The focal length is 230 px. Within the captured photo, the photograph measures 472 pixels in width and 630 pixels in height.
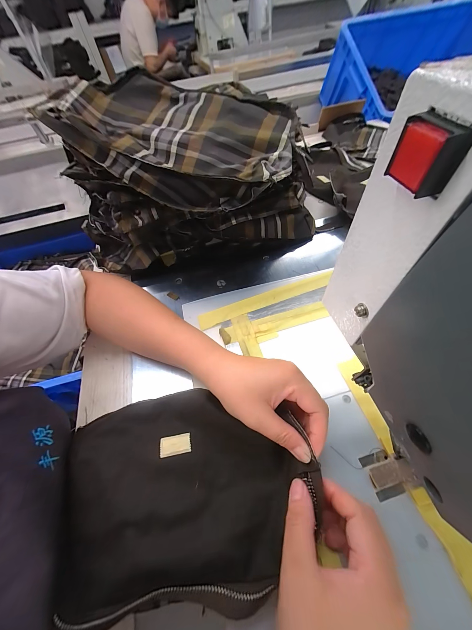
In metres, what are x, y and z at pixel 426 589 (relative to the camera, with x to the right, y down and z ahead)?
(0.143, 0.207, 0.172)

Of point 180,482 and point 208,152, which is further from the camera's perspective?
point 208,152

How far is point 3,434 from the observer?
7.31 inches

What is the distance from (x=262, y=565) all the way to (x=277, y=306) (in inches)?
9.98

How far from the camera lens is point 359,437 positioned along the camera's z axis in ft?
0.758

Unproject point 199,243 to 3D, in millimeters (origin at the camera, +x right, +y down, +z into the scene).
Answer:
(-65, -130, 415)

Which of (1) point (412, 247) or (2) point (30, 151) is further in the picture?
(2) point (30, 151)

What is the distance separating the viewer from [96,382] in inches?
11.64

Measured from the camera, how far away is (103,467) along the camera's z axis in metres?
0.221

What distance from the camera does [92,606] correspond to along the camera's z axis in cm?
18.1

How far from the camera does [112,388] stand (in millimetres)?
290

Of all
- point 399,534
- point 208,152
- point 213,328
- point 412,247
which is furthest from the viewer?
point 213,328

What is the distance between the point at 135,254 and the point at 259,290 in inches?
8.55

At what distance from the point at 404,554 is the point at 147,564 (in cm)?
20.7

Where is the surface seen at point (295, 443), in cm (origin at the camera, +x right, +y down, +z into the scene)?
(5.1, 10.8, 19.3)

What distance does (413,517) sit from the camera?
19.5 centimetres

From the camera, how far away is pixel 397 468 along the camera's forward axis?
0.684 ft

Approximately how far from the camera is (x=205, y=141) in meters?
0.251

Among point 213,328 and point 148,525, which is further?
point 213,328

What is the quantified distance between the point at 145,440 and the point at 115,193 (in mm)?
322

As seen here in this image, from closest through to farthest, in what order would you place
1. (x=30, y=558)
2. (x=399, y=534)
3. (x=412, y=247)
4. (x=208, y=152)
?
(x=412, y=247) < (x=30, y=558) < (x=399, y=534) < (x=208, y=152)

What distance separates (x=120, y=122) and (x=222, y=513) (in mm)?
437

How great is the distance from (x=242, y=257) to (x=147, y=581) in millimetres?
391
